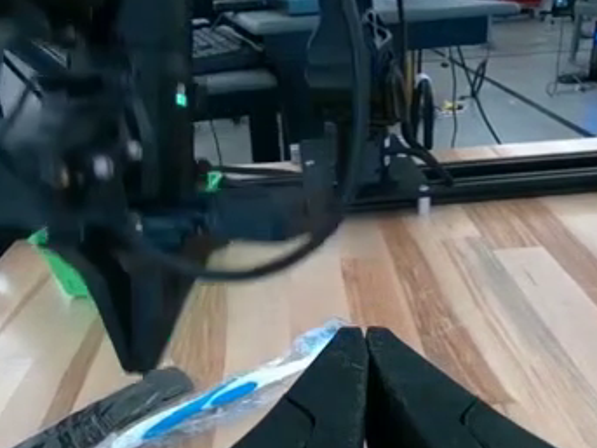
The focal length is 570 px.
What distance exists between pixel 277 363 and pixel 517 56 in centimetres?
565.3

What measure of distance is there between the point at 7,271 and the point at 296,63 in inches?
23.20

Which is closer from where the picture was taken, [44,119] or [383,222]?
[44,119]

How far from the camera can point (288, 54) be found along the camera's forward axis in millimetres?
948

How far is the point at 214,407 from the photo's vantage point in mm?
331

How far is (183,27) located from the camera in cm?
26.0

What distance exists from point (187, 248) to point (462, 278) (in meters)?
0.262

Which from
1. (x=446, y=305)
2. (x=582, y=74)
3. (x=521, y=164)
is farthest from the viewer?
(x=582, y=74)

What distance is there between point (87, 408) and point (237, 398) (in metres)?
0.090

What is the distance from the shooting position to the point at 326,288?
1.465 ft

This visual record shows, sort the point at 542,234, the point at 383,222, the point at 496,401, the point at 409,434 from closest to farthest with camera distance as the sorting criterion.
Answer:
1. the point at 409,434
2. the point at 496,401
3. the point at 542,234
4. the point at 383,222

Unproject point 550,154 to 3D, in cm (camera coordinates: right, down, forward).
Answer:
(28.9, -7.9, 64.6)

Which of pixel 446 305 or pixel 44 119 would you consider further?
pixel 446 305

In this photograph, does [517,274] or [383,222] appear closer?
[517,274]

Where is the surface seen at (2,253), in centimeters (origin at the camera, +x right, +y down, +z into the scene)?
(-28.5, 2.9, 54.9)

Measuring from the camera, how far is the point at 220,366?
1.200 feet

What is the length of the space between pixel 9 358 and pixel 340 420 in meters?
0.391

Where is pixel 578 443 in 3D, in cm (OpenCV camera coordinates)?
(14.6, 11.4, 28.5)

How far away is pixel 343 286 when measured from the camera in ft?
1.468

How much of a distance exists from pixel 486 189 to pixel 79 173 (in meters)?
0.461

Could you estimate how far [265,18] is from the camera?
105.3cm

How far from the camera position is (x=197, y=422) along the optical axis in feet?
1.049

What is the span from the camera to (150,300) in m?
0.271
